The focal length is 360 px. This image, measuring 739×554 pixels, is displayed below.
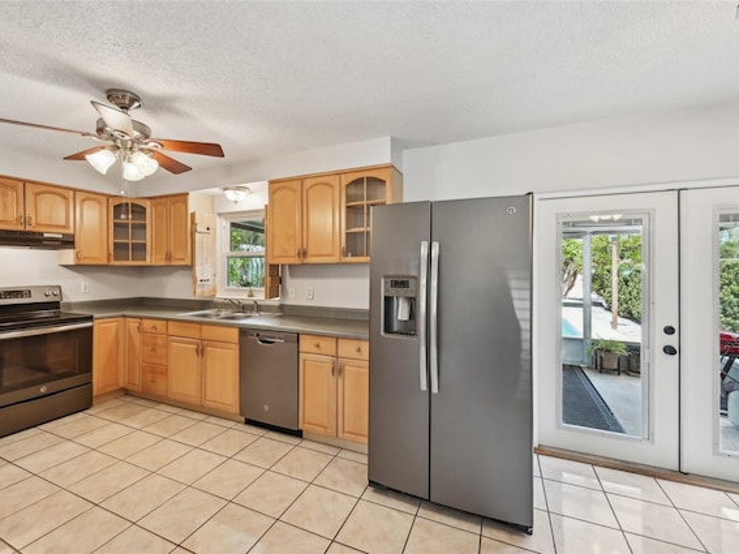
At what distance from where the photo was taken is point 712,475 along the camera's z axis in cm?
239

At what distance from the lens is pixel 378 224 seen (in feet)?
7.21

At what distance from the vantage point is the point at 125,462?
7.99 feet

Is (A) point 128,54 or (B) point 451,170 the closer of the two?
(A) point 128,54

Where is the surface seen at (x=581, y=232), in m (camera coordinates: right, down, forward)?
(1.57, -0.33, 2.69)

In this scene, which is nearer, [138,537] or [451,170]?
[138,537]

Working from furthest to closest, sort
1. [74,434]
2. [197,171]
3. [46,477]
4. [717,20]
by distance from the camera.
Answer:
[197,171] → [74,434] → [46,477] → [717,20]

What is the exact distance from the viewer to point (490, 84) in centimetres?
208

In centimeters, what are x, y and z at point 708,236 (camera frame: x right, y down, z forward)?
(219, -26, 239)

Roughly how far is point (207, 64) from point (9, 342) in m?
2.81

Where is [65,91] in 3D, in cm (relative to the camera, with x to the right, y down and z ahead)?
(-182, -110, 206)

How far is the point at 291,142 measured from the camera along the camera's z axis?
9.75 ft

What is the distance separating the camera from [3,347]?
2.74m

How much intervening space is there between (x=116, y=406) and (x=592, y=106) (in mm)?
4735

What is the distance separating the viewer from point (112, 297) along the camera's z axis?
4135 mm

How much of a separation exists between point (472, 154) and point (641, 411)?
225cm

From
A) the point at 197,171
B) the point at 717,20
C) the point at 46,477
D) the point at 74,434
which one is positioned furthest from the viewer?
the point at 197,171

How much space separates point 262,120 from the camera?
253 cm

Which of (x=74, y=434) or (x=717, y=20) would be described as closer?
(x=717, y=20)

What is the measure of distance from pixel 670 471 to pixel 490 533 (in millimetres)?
1502

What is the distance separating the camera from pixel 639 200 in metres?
2.53

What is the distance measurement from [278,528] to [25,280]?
356 cm

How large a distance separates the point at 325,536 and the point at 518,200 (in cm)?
200
